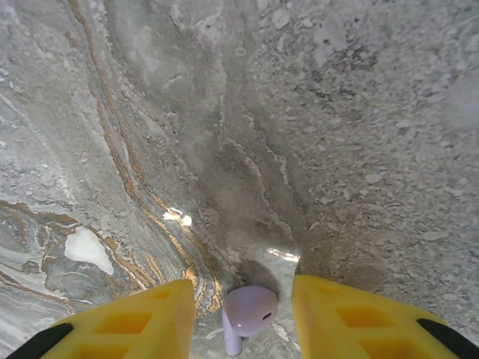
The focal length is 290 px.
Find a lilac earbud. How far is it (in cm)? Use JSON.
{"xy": [250, 307], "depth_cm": 9.0}
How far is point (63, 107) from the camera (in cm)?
9.1
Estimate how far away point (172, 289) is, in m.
0.082
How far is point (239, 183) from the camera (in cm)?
8.6
